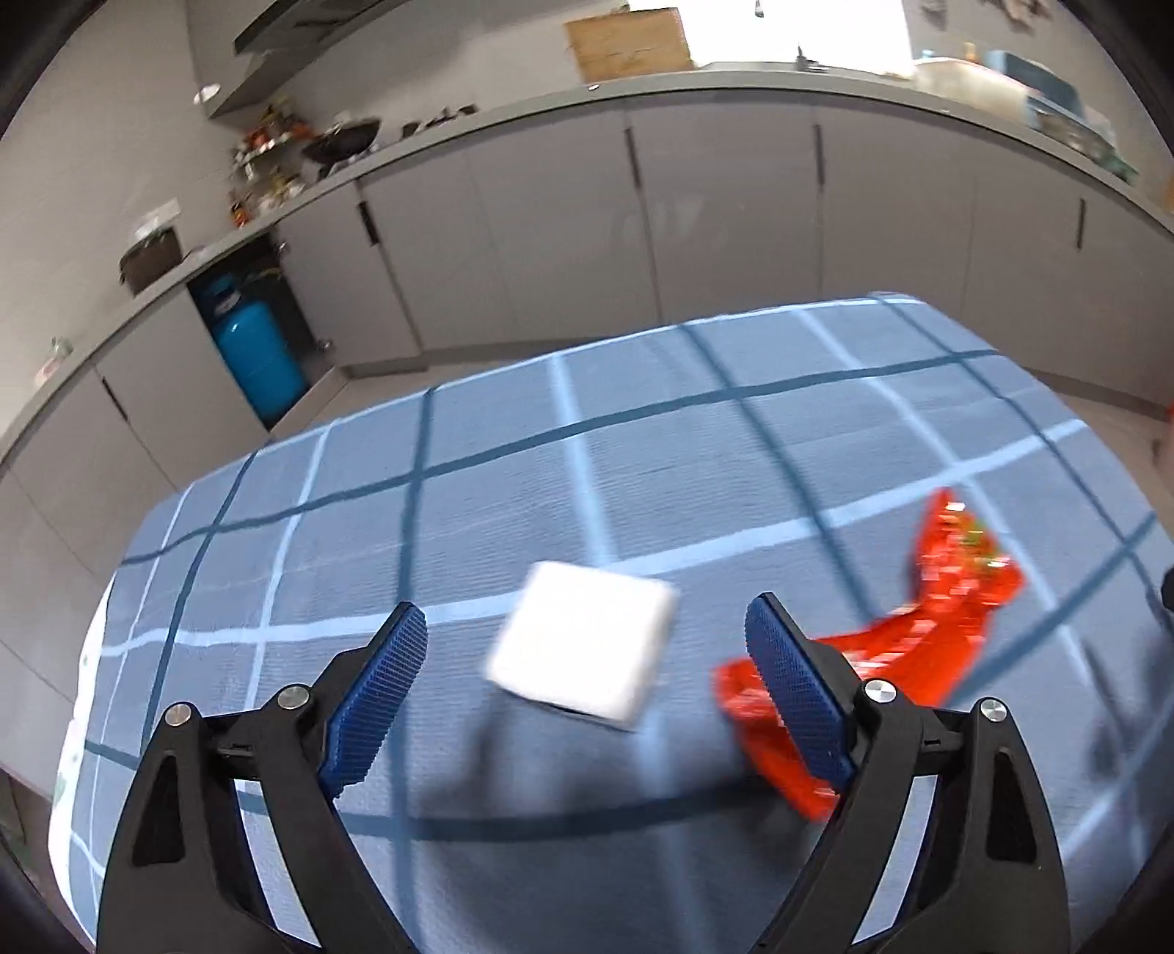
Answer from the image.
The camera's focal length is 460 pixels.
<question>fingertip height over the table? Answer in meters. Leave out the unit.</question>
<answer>0.056</answer>
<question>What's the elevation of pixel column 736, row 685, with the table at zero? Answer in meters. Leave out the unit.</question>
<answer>0.018</answer>
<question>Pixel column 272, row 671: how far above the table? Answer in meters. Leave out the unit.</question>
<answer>0.000</answer>
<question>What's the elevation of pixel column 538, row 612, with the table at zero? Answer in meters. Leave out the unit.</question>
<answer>0.026</answer>
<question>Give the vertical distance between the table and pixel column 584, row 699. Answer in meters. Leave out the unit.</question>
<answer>0.025</answer>
